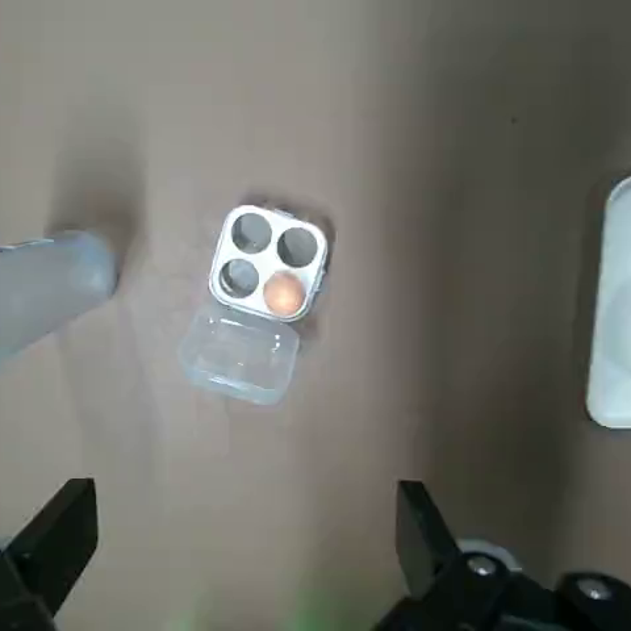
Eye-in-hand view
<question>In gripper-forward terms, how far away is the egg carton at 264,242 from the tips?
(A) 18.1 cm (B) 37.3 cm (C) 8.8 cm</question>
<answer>B</answer>
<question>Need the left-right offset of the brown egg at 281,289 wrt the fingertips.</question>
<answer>0.7 cm right</answer>
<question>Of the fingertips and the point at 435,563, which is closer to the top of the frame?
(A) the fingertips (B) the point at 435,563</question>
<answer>A</answer>
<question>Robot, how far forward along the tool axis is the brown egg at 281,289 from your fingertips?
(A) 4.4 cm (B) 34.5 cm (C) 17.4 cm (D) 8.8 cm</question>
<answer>B</answer>
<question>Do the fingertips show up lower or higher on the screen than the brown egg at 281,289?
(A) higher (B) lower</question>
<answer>B</answer>
